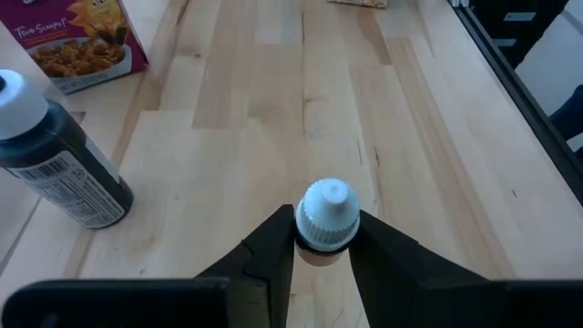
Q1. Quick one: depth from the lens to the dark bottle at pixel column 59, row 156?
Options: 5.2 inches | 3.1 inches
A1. 5.2 inches

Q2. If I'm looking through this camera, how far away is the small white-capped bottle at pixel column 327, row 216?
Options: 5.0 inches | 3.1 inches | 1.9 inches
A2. 3.1 inches

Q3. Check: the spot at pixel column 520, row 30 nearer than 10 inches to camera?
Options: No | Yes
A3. No

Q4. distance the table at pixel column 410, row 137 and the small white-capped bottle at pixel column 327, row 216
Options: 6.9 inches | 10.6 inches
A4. 6.9 inches

